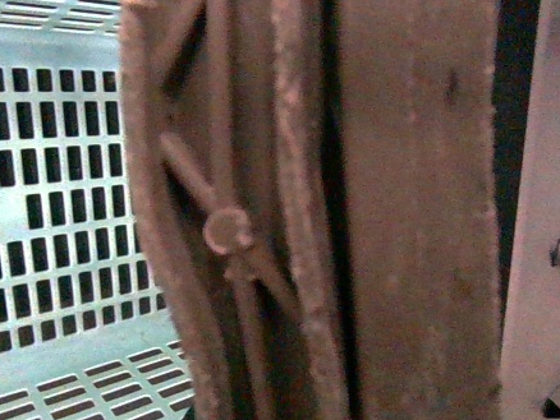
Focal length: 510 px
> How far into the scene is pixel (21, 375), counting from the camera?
29.9 cm
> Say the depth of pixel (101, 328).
33.3 cm
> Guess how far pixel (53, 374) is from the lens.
31.0 cm
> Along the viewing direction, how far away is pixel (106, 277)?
33.5 cm
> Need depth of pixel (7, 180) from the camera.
29.0 cm
